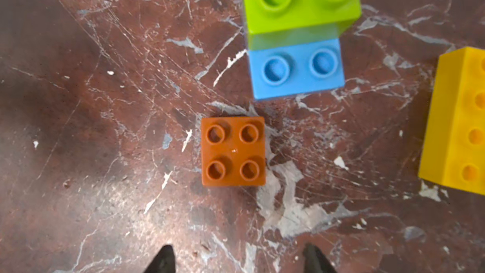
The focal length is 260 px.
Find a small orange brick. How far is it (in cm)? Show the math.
Position in the image: (233, 151)
Edges: (201, 151), (265, 151)
Size in the image = 265 − 201 = 64 px
True size ≈ 3.2 cm
Distance from the camera = focal length × true size ÷ size in the image = 260 × 3.2 ÷ 64 = 13.0 cm
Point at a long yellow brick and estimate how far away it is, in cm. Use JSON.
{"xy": [478, 121], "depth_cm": 12.5}
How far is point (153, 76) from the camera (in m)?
0.153
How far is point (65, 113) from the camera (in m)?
0.155
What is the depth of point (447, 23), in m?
0.147
